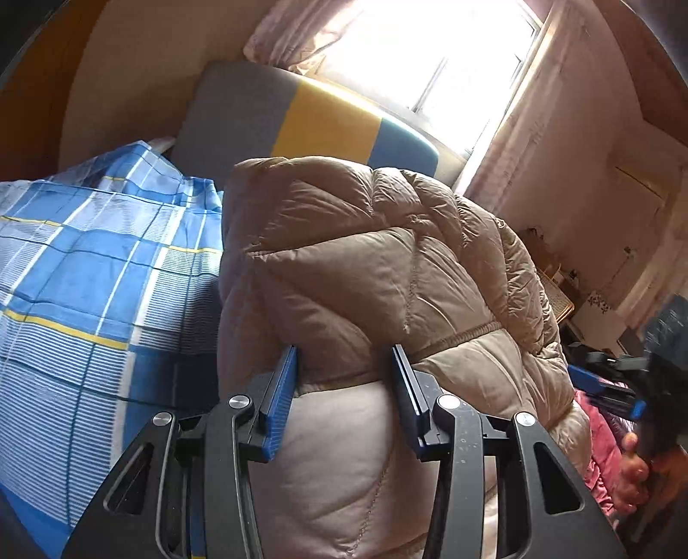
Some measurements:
Operator: camera to the surface at (349, 286) longer than camera to the surface at (522, 208)?
Robot: No
Operator: Give me the depth of the surface at (453, 138). I need it in cm.
Robot: About 135 centimetres from the camera.
Operator: Say the depth of the surface at (163, 210). I need it in cm.
Robot: 31 centimetres from the camera.
Operator: how much further back is the surface at (557, 239) compared to the surface at (425, 117)
I need it in cm.
Robot: 76 centimetres more distance.
Operator: Give the depth of the surface at (563, 256) relative to the camera. I need it in cm.
Robot: The surface at (563, 256) sits about 217 centimetres away.
